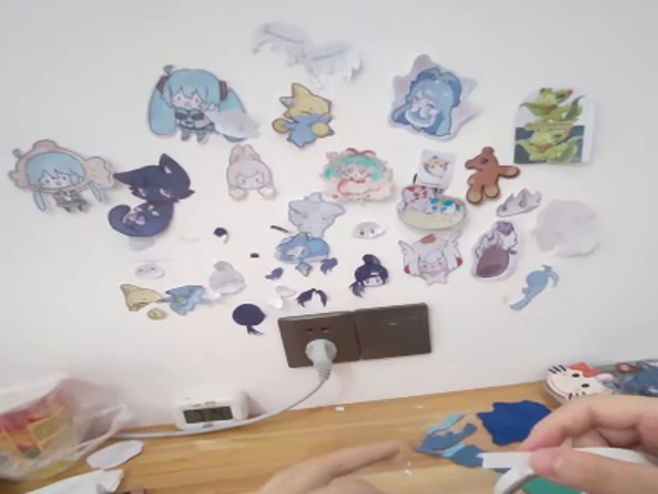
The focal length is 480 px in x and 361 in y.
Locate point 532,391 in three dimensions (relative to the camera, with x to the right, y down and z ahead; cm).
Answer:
(25.1, 23.7, 55.4)

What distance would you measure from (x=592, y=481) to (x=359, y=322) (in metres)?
0.391

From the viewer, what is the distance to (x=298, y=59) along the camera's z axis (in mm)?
464

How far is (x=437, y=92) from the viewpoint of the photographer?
47.6cm

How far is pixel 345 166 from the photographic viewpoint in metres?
0.497

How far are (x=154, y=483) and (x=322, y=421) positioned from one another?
189mm

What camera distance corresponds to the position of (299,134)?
1.590 ft

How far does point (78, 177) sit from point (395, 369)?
43.8cm

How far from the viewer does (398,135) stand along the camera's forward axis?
489 mm

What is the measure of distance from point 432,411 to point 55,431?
407 mm

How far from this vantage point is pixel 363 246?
524mm

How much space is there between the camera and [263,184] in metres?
0.502

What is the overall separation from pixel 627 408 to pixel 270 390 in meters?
0.460

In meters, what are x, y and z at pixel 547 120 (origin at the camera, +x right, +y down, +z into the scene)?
(0.223, -0.168, 0.486)

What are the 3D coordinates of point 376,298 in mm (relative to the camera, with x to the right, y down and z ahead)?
(56, 79, 541)

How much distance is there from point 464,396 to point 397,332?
0.478ft

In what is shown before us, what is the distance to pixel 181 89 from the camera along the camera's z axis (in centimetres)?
47.4

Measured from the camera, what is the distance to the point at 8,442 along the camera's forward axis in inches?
19.20
